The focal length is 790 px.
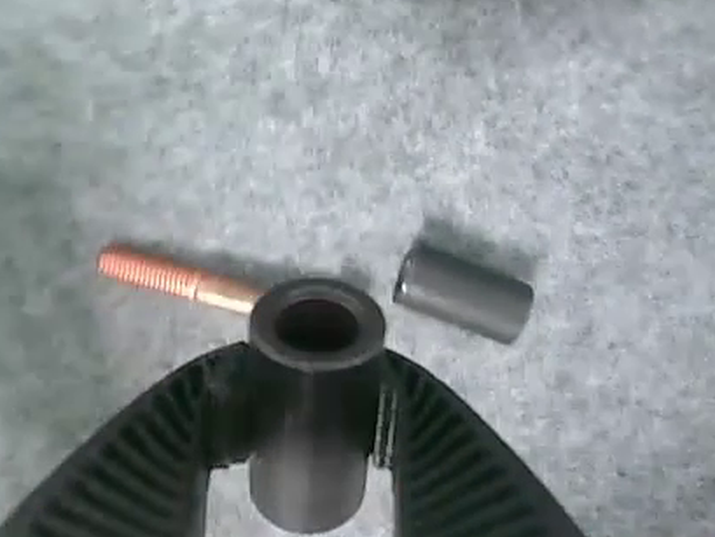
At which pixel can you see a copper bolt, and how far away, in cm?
(175, 280), 22.0 cm

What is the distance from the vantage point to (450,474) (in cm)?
10.1

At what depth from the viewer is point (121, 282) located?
23.0 cm

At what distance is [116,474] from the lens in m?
0.097

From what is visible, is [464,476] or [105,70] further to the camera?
[105,70]

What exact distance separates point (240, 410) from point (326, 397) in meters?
0.014

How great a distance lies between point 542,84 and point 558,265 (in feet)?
0.164

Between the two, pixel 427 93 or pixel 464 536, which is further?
pixel 427 93

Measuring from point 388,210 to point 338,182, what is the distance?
0.016 metres

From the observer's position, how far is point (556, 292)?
22.0 centimetres

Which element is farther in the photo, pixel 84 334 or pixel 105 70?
pixel 84 334

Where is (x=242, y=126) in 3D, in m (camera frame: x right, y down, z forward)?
(-0.031, -0.038, 0.210)

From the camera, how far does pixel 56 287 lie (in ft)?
0.763

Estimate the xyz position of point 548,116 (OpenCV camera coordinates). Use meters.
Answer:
(0.049, -0.039, 0.202)

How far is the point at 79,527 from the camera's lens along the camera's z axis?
8.8 centimetres

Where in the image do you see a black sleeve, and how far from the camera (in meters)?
(308, 471), 0.121 meters

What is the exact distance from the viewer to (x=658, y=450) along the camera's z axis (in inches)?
9.29

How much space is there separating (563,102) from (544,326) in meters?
0.064

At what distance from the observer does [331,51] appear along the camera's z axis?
20.0 centimetres
